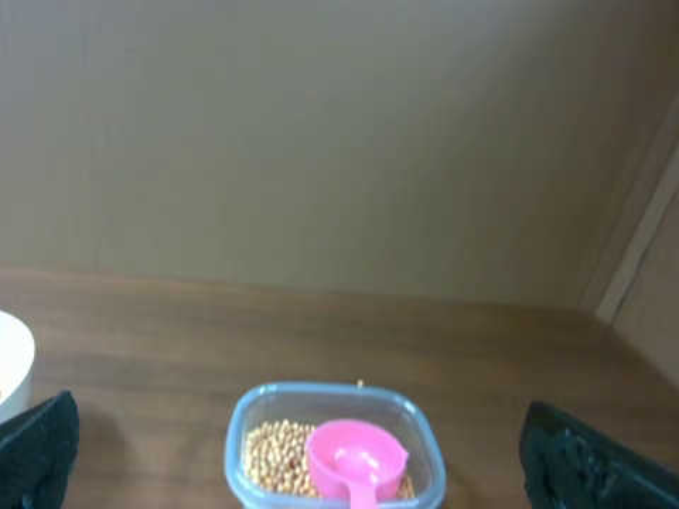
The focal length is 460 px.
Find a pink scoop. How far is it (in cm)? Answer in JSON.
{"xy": [357, 454], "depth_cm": 36.6}
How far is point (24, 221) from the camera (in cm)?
62.9
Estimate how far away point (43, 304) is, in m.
0.582
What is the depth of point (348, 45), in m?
0.555
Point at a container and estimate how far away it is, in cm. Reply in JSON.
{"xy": [303, 402], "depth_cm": 39.7}
